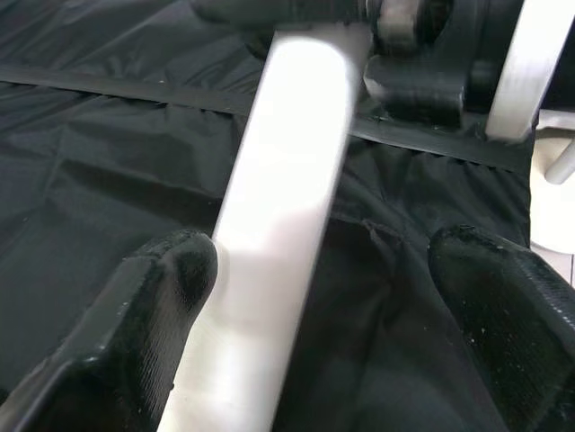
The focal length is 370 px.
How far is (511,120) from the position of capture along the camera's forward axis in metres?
0.080

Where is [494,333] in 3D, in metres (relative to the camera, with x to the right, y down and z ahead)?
(0.040, 0.023, 0.071)

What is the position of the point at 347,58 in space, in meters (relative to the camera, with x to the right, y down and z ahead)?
(0.016, -0.043, 0.102)

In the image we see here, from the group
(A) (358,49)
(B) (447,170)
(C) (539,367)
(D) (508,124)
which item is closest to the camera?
(C) (539,367)

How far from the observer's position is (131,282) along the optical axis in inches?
2.58

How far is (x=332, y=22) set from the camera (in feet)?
0.308

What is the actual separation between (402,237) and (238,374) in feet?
0.304

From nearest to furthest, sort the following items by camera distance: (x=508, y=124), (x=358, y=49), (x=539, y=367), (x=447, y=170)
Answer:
(x=539, y=367) → (x=508, y=124) → (x=358, y=49) → (x=447, y=170)

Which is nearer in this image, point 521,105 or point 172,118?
point 521,105

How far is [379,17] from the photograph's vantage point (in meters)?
0.085

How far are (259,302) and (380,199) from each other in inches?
3.65

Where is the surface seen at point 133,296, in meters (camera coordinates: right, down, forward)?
(-0.027, 0.014, 0.063)

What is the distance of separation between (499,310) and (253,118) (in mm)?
79

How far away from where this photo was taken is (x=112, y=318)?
0.059 metres

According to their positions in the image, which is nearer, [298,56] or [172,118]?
[298,56]

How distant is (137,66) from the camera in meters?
0.249

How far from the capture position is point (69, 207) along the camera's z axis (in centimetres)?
20.3

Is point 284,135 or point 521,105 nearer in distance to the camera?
point 521,105

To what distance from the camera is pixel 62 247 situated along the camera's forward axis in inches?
7.56

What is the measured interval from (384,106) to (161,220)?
0.129 meters

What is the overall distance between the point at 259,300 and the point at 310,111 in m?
0.054

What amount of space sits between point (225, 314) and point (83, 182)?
0.153 meters

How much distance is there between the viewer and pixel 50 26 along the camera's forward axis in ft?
0.953
